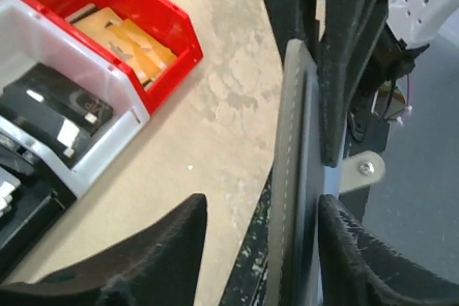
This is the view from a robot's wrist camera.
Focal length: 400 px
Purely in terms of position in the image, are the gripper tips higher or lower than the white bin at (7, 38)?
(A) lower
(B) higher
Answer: A
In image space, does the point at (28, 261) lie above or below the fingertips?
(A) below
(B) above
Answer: A
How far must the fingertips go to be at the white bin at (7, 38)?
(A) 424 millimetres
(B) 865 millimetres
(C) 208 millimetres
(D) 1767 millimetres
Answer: A
